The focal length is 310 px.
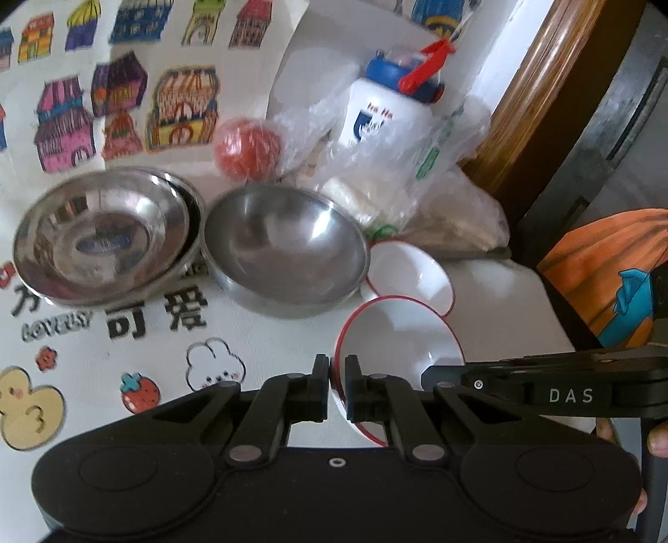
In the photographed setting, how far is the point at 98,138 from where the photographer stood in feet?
0.75

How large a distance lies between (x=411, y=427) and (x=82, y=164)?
0.39 meters

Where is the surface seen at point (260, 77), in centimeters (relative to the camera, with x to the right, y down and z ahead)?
(-8.7, -23.7, 28.7)

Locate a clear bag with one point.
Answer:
[447,163]

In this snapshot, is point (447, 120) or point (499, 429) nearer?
point (499, 429)

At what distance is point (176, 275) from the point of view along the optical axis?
0.623 ft

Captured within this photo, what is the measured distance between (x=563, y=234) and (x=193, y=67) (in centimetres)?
74.3

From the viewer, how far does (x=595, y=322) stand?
0.56 metres

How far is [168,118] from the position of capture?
10.39 inches

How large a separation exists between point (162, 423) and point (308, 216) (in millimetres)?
210

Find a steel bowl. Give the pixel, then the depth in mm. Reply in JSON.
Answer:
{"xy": [286, 246], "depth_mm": 229}

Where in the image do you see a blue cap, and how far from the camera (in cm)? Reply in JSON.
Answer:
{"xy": [388, 72], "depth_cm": 28.5}

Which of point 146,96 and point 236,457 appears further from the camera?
point 146,96

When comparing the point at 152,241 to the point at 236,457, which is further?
the point at 152,241

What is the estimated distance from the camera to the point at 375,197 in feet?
0.84

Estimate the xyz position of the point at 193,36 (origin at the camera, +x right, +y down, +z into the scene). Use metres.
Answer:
(-0.142, -0.248, 0.208)

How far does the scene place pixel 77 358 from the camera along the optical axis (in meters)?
0.15

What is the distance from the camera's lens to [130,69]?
19.7cm

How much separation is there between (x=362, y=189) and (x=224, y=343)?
168mm

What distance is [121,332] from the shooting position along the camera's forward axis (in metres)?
0.18
